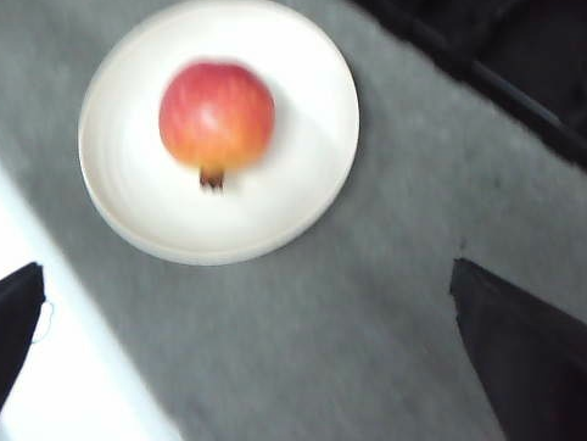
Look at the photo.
**Question:** Which would leave more of the scene visible when the robot holds it up to its camera, the pomegranate or the white plate at <149, 196>?
**Answer:** the pomegranate

**Question:** Would a sticker reading 'bigger of the pair' be misplaced if it went on the white plate at <149, 196> rather than the pomegranate?
**Answer:** no

**Question:** Would cropping away the left half of this picture keep the part of the white plate at <149, 196> in view?
**Answer:** no

**Question:** If the image were flipped top to bottom before planning, on which side, left or right, would the white plate at <149, 196> appear?
**Answer:** left

